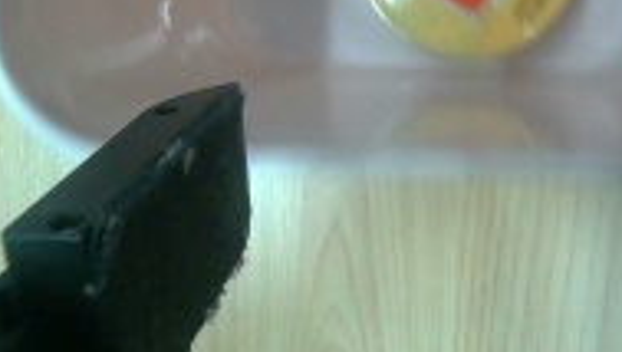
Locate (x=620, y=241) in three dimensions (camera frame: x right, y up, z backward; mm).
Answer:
(113, -25, -251)

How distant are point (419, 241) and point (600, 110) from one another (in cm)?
8.1

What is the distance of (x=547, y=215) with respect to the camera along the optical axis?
0.253 metres

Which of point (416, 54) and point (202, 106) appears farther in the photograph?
point (416, 54)

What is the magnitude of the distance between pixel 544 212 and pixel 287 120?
0.321 feet

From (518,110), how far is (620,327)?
0.092m

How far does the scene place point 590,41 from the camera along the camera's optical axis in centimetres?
23.4

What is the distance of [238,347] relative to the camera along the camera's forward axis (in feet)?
0.935

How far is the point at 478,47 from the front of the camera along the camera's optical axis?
0.236 m

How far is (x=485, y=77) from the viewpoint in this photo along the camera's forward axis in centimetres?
24.3

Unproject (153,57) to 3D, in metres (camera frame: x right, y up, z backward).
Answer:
(-0.053, 0.042, -0.261)

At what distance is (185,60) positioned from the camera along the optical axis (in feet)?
0.853

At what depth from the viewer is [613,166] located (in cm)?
24.4

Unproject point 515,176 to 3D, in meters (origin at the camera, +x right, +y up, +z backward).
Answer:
(0.073, 0.000, -0.251)

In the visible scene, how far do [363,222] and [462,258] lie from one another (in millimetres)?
39

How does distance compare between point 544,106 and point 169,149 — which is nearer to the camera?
point 169,149

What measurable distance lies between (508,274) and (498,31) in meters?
0.090

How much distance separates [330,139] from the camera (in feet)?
0.842

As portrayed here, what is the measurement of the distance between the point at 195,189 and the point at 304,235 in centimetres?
18.6

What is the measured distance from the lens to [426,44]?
9.40 inches
